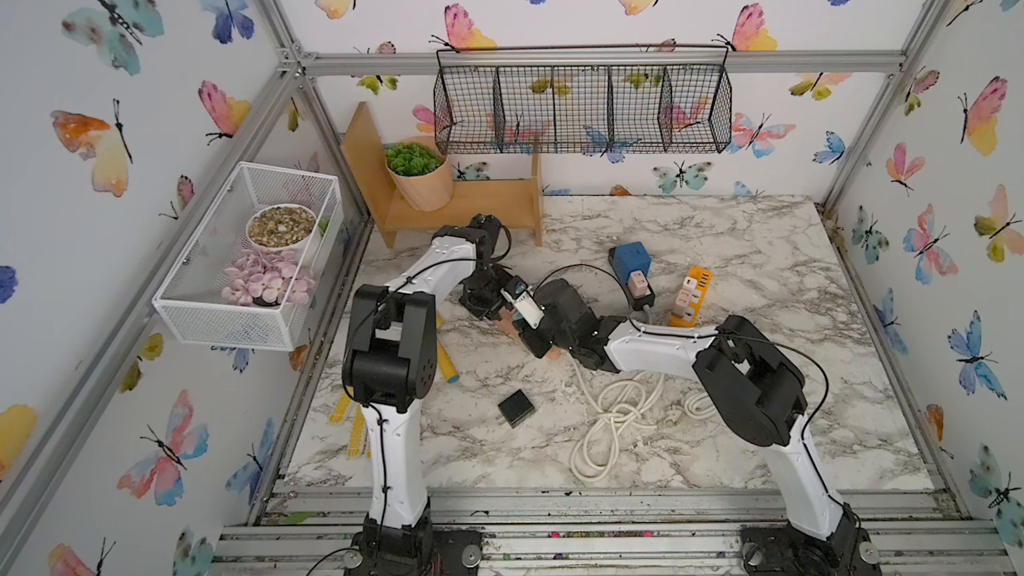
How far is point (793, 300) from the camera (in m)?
1.054
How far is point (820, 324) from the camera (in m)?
1.022
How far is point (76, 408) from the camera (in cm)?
49.9
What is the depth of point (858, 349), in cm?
98.4
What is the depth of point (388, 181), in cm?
106.1
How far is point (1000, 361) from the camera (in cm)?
76.8
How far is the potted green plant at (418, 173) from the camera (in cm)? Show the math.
Edges: (418, 135), (418, 211)
True size ~ 16.6 cm
Size in the image = 211 - 135 = 76 px
Focal length ~ 490 px
Depth = focal length * true size / size in the image = 490 * 16.6 / 76 = 107.0 cm
